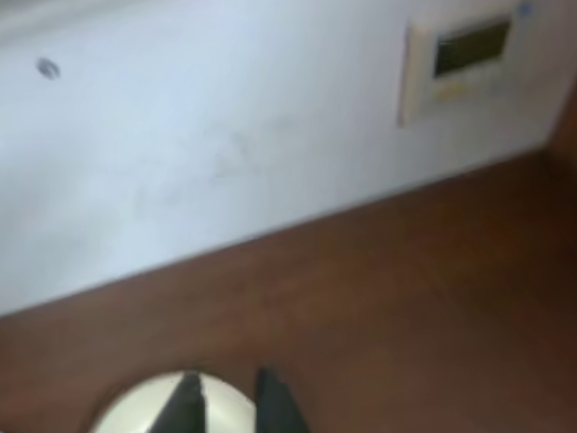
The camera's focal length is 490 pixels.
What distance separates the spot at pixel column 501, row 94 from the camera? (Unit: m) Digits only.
0.63

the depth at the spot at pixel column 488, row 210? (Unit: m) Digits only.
0.68

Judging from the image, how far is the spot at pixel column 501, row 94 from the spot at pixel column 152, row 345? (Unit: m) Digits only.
0.52

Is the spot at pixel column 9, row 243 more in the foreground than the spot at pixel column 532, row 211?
Yep.

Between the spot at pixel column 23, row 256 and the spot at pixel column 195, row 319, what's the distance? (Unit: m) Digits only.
0.23

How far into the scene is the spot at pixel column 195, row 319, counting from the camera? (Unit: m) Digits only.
0.61

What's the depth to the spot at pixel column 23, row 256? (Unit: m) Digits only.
0.57

